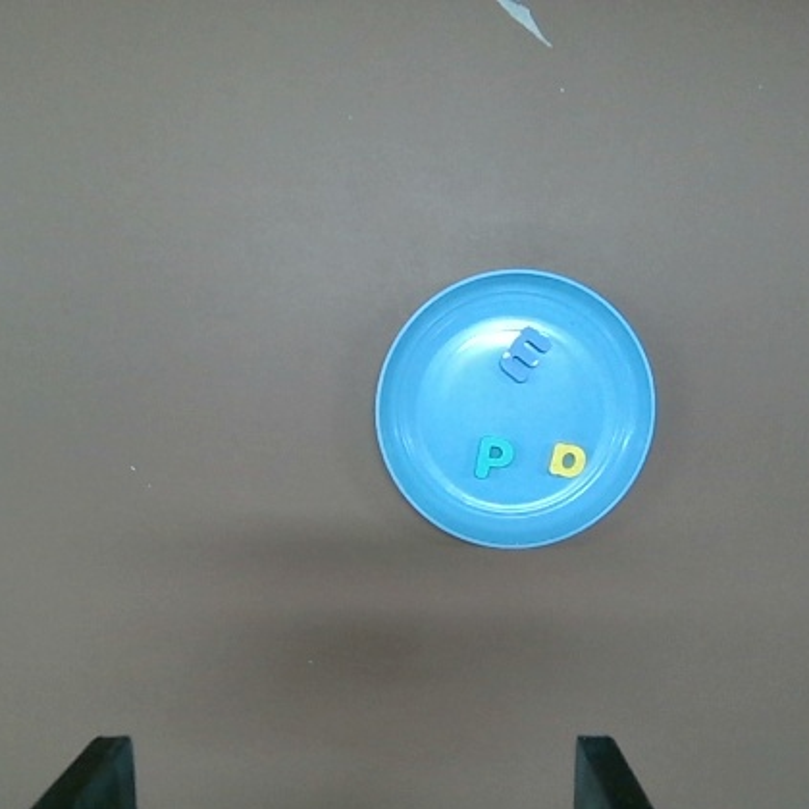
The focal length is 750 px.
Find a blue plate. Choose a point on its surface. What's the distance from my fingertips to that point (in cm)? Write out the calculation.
Where the fingertips would meet: pixel (357, 753), depth ≈ 16.4 cm
Blue plate: pixel (517, 390), depth ≈ 54.6 cm
Forward = object depth - fingertip depth = 54.6 - 16.4 = 38.2 cm
Right of the fingertips ≈ 9.2 cm
Down from the fingertips ≈ -12.1 cm
Total distance = sqrt(forward^2 + right^2 + down^2) = sqrt(38.2^2 + 9.2^2 + (-12.1)^2) = 41.1 cm
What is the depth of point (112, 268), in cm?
54.6
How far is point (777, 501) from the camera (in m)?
0.558
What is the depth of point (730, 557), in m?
0.564
